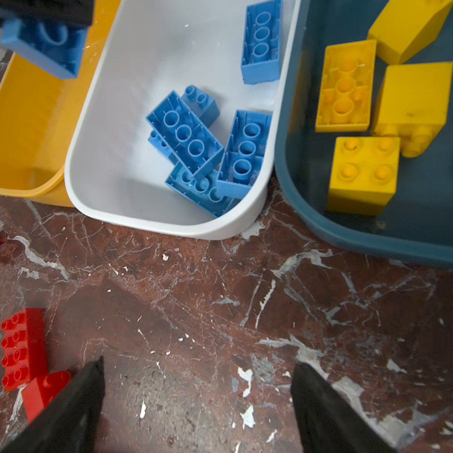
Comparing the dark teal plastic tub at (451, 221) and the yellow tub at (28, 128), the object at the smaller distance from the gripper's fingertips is the dark teal plastic tub.
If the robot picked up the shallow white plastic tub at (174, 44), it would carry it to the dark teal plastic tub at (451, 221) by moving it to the right in the frame.
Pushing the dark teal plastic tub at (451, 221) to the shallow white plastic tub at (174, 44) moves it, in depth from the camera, farther
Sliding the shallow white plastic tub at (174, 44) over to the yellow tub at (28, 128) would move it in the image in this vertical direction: down.
